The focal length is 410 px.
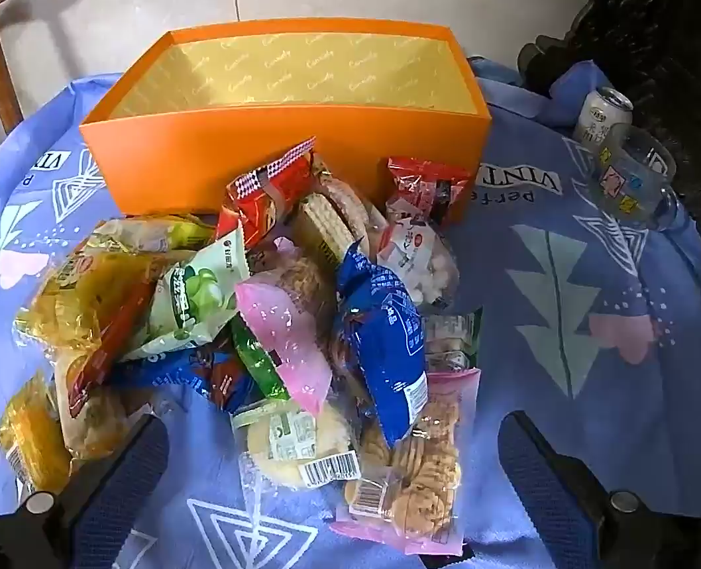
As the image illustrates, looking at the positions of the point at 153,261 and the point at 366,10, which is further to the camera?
the point at 366,10

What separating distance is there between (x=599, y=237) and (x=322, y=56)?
374 millimetres

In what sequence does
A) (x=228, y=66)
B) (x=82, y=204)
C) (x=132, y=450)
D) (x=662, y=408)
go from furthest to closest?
(x=228, y=66), (x=82, y=204), (x=662, y=408), (x=132, y=450)

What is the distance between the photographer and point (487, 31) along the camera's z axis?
47.5cm

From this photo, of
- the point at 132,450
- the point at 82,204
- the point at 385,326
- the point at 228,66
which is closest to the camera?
the point at 132,450

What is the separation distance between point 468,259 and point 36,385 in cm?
36.7

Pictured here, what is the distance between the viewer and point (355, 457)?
8.09 inches

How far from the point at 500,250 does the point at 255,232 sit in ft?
0.70

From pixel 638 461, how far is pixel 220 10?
0.69 metres

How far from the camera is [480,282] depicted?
0.33 meters

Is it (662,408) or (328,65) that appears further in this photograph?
(328,65)

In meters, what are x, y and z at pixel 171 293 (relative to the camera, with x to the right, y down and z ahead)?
(-0.115, 0.005, 0.246)

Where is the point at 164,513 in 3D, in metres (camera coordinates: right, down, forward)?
(-0.122, 0.151, 0.219)

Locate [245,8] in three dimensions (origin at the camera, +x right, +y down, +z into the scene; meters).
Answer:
(-0.140, -0.383, 0.456)

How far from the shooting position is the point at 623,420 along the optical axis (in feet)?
0.84

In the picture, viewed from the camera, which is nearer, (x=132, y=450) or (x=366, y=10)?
(x=132, y=450)

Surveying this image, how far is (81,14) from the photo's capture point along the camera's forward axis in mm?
416

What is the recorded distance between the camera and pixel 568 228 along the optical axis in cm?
36.7

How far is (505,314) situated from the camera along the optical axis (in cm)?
30.9

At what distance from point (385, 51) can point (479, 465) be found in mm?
438

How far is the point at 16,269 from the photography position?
333 mm

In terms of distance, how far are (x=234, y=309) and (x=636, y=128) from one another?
470 millimetres

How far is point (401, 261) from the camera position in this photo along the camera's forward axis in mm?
277
